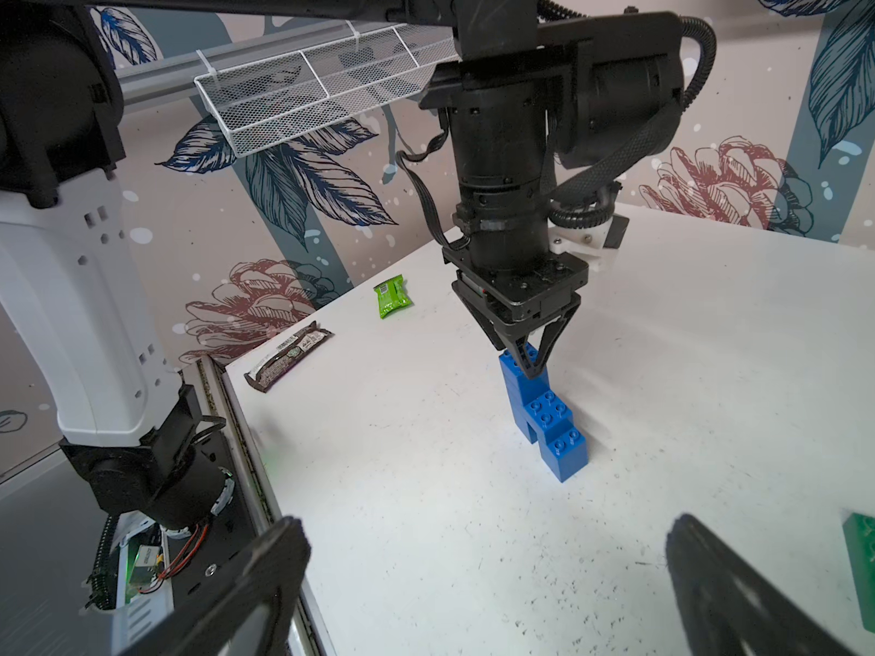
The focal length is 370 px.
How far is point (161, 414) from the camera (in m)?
0.32
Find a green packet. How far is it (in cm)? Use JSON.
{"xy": [392, 297], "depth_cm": 61.6}
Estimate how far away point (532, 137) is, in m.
0.20
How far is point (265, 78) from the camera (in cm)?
53.0
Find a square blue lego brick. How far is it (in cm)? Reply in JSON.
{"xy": [564, 454], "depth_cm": 32.3}
